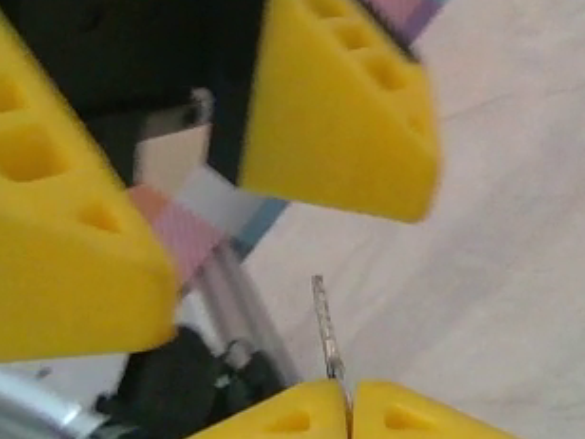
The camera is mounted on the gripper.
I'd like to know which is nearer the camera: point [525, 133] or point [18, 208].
Point [18, 208].

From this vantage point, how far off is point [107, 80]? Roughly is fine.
Around 0.18 m.

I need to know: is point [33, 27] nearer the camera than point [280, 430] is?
Nope.

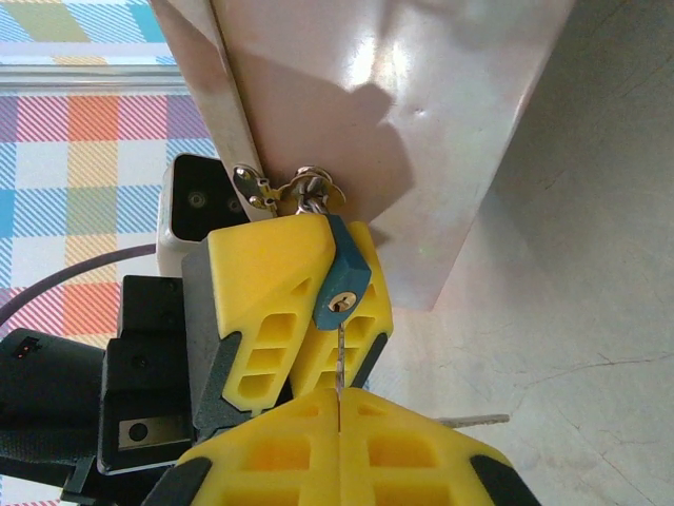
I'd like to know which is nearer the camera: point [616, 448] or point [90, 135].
Point [616, 448].

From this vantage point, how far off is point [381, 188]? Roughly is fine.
Around 0.13 m.

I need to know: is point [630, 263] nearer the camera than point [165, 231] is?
Yep.

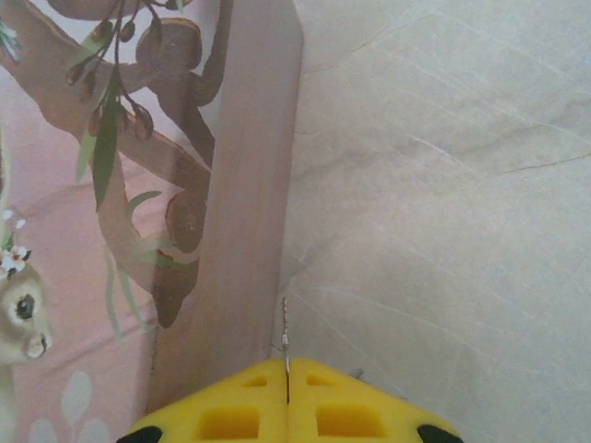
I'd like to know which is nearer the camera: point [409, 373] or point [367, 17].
Point [409, 373].

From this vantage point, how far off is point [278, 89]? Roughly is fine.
Around 0.14 m.

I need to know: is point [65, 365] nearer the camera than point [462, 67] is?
Yep.

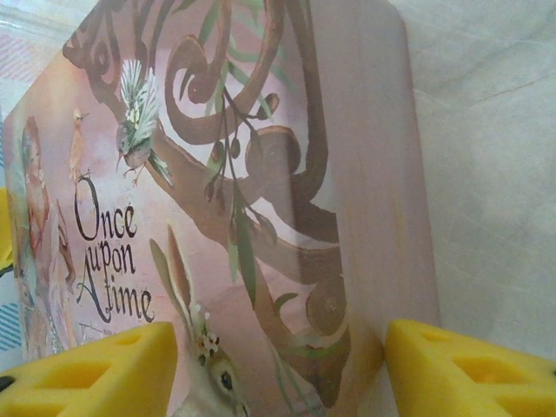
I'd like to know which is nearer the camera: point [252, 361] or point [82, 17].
Point [252, 361].

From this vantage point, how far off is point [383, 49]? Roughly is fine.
Around 0.11 m.

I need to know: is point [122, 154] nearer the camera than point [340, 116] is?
Nope.

